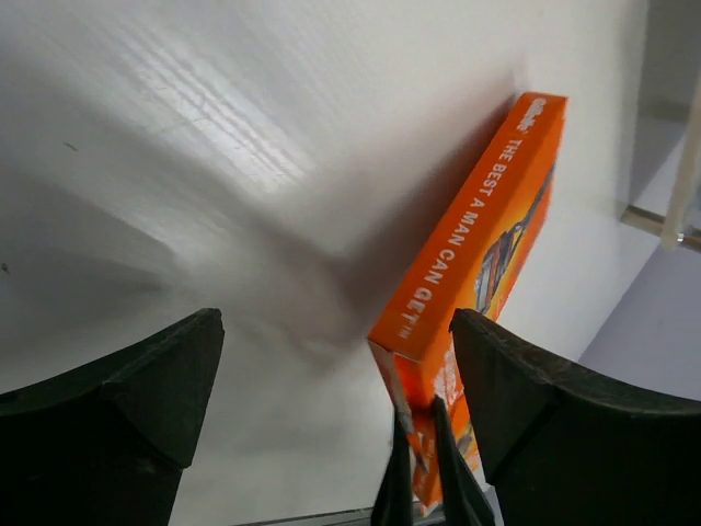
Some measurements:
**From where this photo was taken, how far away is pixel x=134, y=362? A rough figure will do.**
4 inches.

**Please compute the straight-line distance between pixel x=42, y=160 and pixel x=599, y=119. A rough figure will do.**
15 inches.

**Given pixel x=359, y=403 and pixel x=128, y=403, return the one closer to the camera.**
Pixel x=128, y=403.

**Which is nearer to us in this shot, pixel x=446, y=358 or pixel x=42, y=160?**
Pixel x=42, y=160.

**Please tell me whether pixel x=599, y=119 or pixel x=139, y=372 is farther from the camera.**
Pixel x=599, y=119.

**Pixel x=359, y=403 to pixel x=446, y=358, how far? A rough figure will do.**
5 inches.

